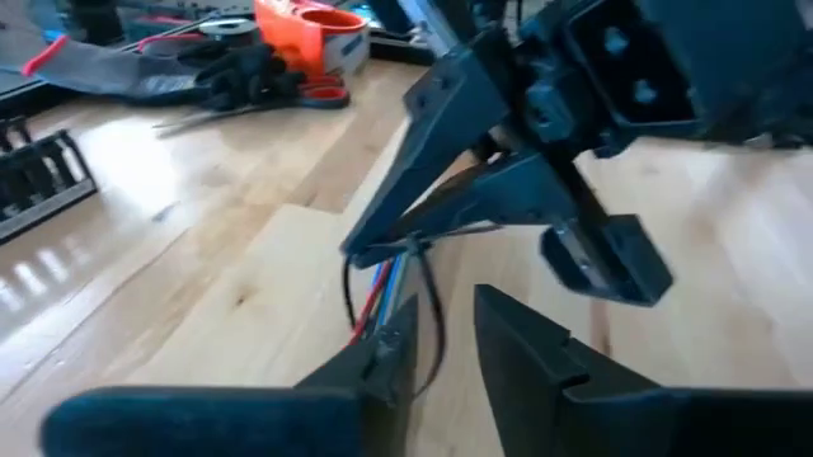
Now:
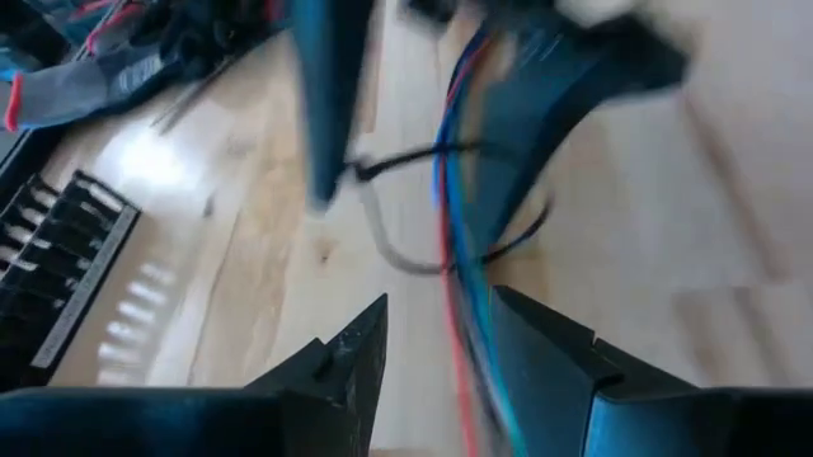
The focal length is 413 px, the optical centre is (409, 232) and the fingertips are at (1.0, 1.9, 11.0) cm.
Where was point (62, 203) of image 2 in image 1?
[29, 150]
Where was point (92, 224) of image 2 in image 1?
[44, 180]
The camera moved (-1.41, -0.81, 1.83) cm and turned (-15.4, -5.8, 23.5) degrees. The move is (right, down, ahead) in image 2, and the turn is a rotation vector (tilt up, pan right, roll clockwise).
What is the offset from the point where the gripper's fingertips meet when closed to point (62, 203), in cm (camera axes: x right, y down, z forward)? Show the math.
In image 1: (29, 150)
Lens distortion: small, but there's too little parallax to triangulate reliably
Depth ≈ 24.4 cm
Right of the camera ≈ -20.8 cm
Down from the camera ≈ -1.7 cm
Offset = (right, down, depth) - fingertips = (-20.8, -1.7, 24.4) - (1.0, 1.9, 11.0) = (-21.8, -3.6, 13.4) cm
Between the fingers? no
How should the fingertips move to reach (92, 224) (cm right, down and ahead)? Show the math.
In image 1: (44, 180)
Lens distortion: small, but there's too little parallax to triangulate reliably
Depth ≈ 25.8 cm
Right of the camera ≈ -20.1 cm
Down from the camera ≈ -0.5 cm
Offset = (right, down, depth) - fingertips = (-20.1, -0.5, 25.8) - (1.0, 1.9, 11.0) = (-21.1, -2.4, 14.8) cm
Between the fingers? no
